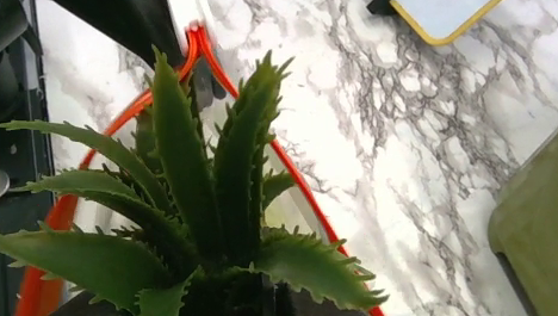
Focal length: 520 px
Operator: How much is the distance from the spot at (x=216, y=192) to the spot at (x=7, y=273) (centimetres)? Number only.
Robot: 34.2
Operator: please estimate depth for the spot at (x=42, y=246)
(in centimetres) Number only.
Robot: 9.0
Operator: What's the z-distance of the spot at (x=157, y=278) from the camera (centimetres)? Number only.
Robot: 10.3
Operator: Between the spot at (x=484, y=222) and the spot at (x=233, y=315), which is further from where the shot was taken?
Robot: spot at (x=484, y=222)
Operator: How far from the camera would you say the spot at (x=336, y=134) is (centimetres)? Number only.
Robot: 49.8
